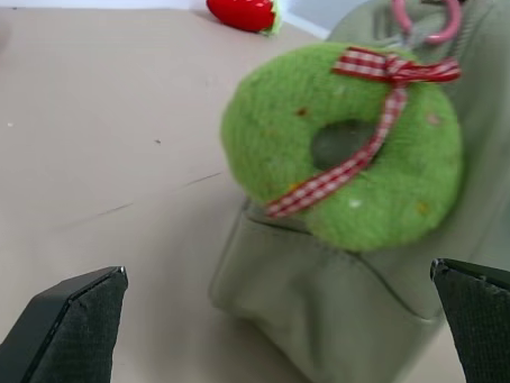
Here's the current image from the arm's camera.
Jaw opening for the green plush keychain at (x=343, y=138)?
around 7.5 cm
